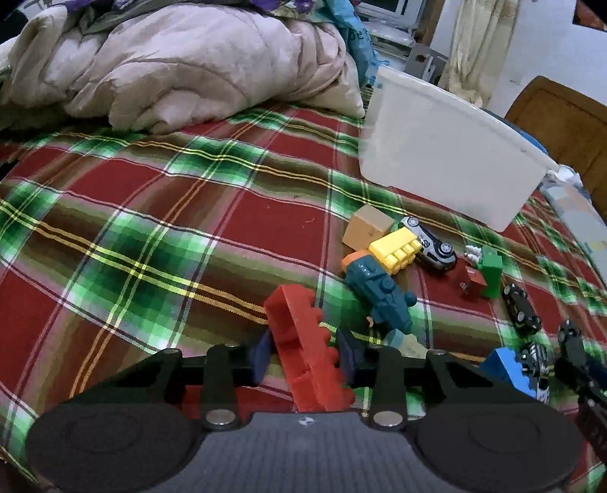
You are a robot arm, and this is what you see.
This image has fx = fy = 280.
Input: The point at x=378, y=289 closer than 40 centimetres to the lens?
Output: yep
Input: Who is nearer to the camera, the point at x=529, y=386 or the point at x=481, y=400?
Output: the point at x=481, y=400
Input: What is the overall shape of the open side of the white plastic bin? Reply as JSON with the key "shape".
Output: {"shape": "rectangular"}
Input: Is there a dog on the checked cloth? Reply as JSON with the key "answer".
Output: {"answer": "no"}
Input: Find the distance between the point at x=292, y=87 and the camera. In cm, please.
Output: 44.8 centimetres
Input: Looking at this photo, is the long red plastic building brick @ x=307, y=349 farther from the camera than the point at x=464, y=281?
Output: nope
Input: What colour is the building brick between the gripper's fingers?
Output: The brick between the gripper's fingers is red.
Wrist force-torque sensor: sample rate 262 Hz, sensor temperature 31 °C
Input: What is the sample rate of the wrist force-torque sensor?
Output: 262 Hz
